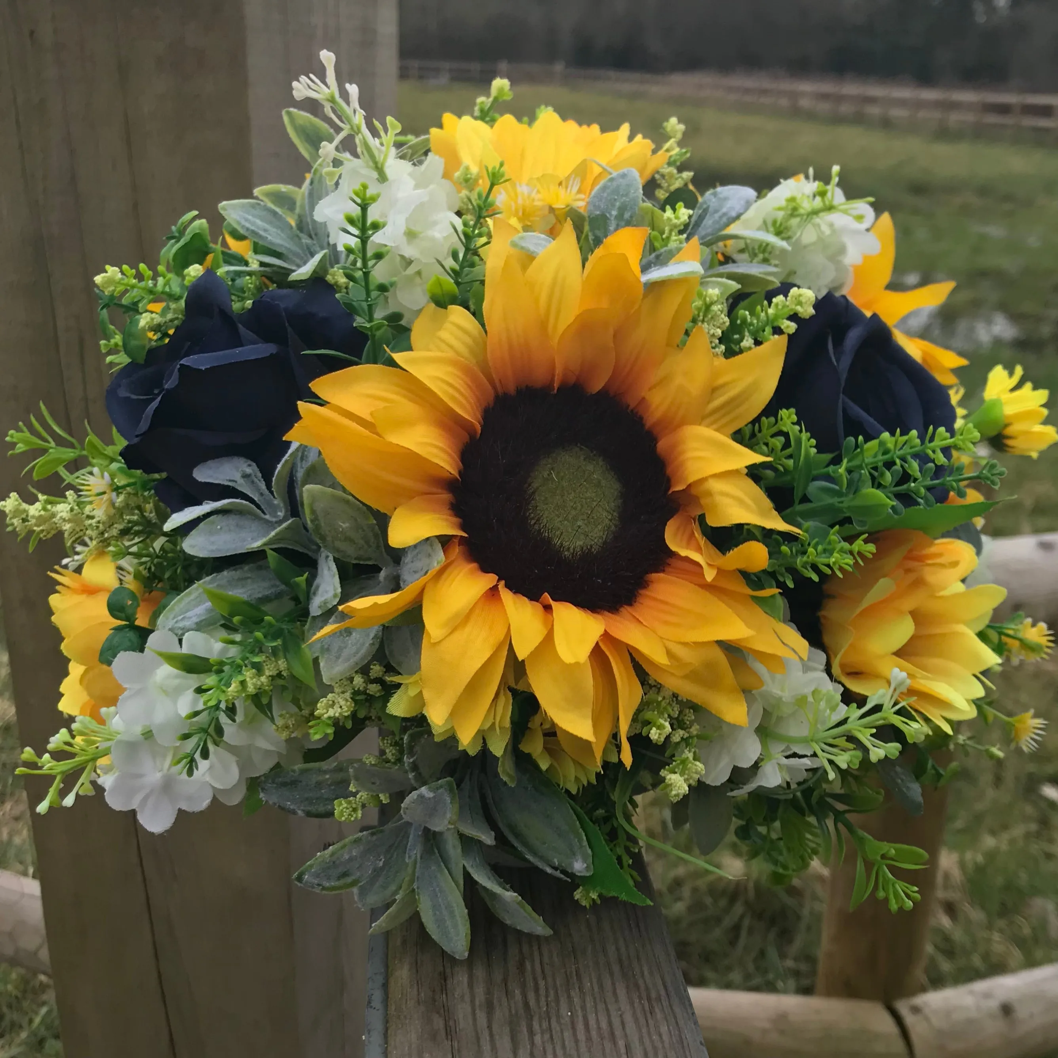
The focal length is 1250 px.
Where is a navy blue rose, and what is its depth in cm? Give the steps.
Pixel: (225, 383)
Opposite edges: (128, 463), (333, 294)
Apparent span = √((333 − 128)² + (463 − 294)²) = 266 px
Real span ≈ 7.3 cm
Depth = focal length × real span / apparent span = 1250 × 7.3 / 266 = 34.3 cm
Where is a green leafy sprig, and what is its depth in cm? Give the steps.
Pixel: (367, 282)
Opposite edges: (356, 187), (380, 363)
Apparent span = √((380 − 356)² + (363 − 187)²) = 178 px
Real span ≈ 4.8 cm
Depth = focal length × real span / apparent span = 1250 × 4.8 / 178 = 33.7 cm
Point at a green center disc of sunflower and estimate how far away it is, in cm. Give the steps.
Pixel: (575, 501)
Opposite edges: (565, 448), (584, 553)
Apparent span = √((584 − 565)² + (553 − 448)²) = 107 px
Real span ≈ 2.9 cm
Depth = focal length × real span / apparent span = 1250 × 2.9 / 107 = 33.9 cm
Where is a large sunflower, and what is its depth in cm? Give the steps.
Pixel: (565, 491)
Opposite edges: (497, 224), (628, 758)
Apparent span = √((628 − 497)² + (758 − 224)²) = 550 px
Real span ≈ 14.4 cm
Depth = focal length × real span / apparent span = 1250 × 14.4 / 550 = 32.7 cm
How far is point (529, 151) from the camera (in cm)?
38.0
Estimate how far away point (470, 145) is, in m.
0.378
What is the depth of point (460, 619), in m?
0.309
